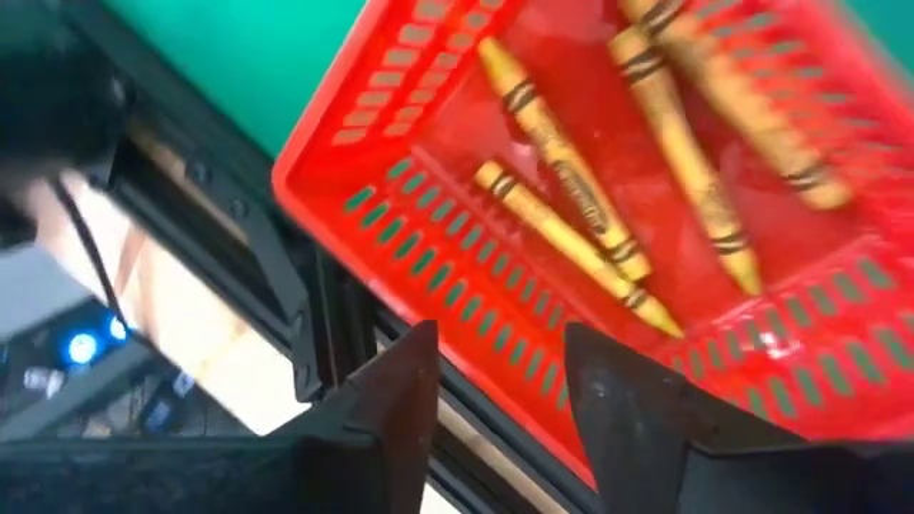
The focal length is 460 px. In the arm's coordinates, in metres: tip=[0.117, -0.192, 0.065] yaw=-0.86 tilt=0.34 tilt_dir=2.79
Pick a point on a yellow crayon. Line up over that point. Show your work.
Yellow crayon: at (524, 104)
Spot straight below the gripper: (542, 233)
Gap right in the image: about -0.010 m
Gap up in the image: about 0.043 m
Image right, in the arm's axes = (cos(yaw), sin(yaw)) = (cos(-0.86), sin(-0.86)) = (0.652, -0.758)
Image up, in the arm's axes = (-sin(yaw), cos(yaw)) = (0.758, 0.652)
Move = gap right * image right + gap up * image up = -0.010 * (0.652, -0.758) + 0.043 * (0.758, 0.652) = (0.026, 0.036) m
Target = tip + move = (0.117, -0.192) + (0.026, 0.036) = (0.143, -0.156) m
Length of the move = sqrt(0.026^2 + 0.036^2) = 0.044 m
Lined up before moving (within 0.02 m)? 0.044 >= 0.02, so no
